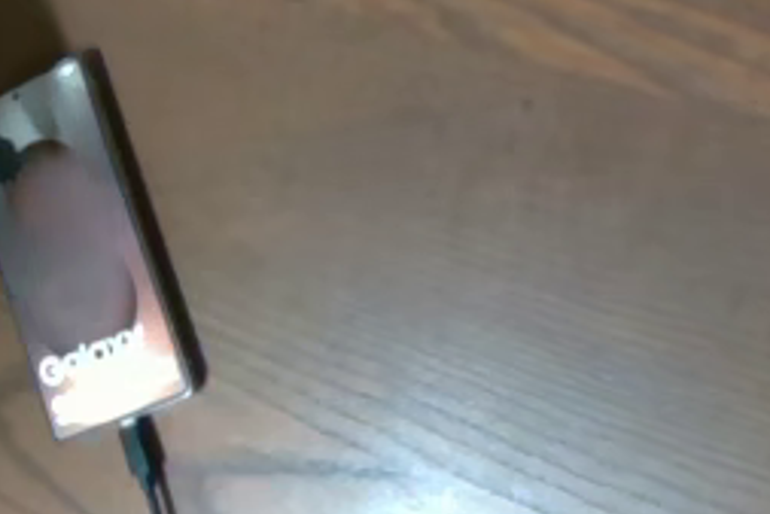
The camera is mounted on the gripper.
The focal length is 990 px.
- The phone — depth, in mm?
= 442
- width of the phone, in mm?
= 76
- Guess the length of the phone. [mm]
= 159
